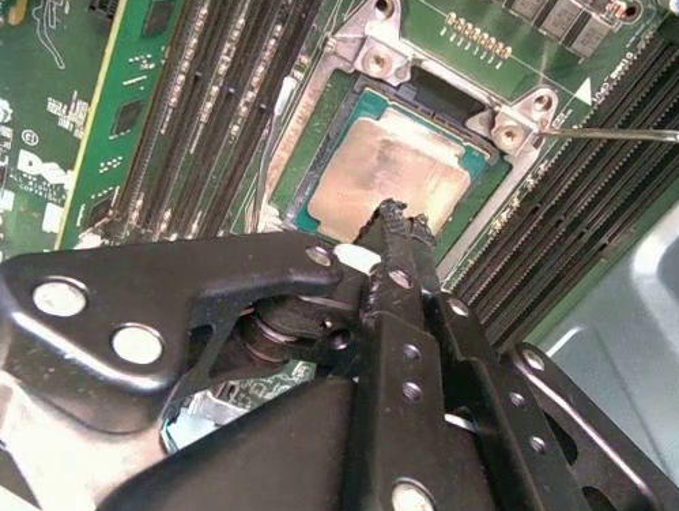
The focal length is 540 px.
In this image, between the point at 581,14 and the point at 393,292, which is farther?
the point at 581,14

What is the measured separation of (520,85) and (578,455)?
0.109m

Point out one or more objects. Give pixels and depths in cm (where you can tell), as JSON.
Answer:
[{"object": "cpu", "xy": [392, 164], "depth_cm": 16.9}, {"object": "thin wire lever", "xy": [659, 132]}]

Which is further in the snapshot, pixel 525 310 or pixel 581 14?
pixel 525 310

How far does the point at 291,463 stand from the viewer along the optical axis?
6.5 centimetres

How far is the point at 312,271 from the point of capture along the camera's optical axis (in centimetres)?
10.4

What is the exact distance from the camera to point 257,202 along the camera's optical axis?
18.6cm

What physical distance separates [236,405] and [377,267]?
0.477 feet

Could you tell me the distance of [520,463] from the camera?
2.98 inches

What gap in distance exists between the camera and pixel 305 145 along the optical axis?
17.5 cm

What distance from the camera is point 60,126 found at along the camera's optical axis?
0.176 meters

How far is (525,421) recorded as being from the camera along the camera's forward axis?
8.6 cm

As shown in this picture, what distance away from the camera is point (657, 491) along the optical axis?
9.1 centimetres

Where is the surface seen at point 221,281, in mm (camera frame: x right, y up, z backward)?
(-19, -4, -88)

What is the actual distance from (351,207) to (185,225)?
0.059 meters

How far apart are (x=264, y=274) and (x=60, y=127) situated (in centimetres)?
11.9

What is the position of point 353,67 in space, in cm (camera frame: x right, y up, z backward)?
(0.4, 5.5, -16.0)

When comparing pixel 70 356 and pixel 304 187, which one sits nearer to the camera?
pixel 70 356
